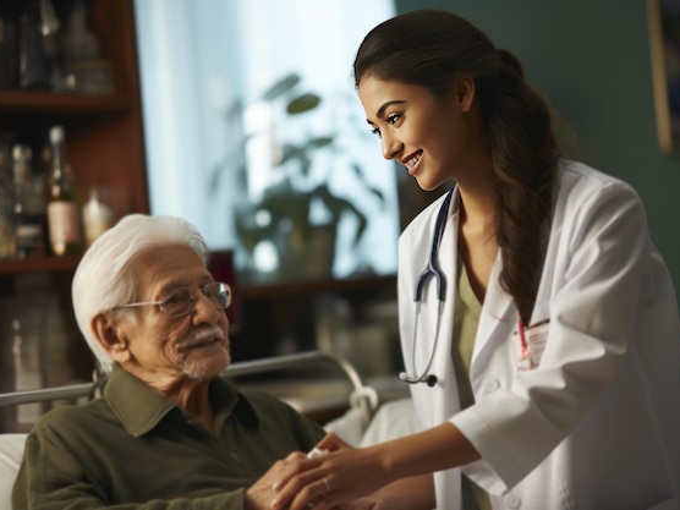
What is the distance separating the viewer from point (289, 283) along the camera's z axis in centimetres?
368

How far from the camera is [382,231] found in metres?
4.40

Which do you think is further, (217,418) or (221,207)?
(221,207)

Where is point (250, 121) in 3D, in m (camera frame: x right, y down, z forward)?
(-0.33, -0.49, 4.05)

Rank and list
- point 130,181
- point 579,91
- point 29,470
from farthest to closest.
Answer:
point 579,91, point 130,181, point 29,470

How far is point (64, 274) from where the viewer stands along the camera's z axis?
301cm

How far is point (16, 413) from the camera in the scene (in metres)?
2.72

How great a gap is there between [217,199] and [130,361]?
1.94 metres

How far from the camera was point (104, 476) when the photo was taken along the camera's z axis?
6.01ft

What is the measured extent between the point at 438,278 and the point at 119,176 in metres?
1.47

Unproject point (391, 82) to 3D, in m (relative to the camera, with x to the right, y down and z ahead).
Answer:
(0.08, -0.26, 1.67)

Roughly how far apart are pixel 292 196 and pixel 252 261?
0.90ft

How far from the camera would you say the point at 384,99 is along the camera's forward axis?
5.51ft

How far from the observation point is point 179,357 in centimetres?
199

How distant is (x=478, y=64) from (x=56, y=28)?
158 cm

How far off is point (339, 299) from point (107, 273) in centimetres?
217

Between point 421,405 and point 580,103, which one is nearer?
point 421,405

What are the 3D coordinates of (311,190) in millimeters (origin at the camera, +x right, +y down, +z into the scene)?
(-102, -231, 3926)

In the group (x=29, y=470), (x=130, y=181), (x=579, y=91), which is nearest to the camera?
(x=29, y=470)

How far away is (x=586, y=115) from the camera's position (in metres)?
3.89

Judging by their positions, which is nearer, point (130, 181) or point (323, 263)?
point (130, 181)

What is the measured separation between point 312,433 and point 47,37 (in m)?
1.41

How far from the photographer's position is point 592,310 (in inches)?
60.2
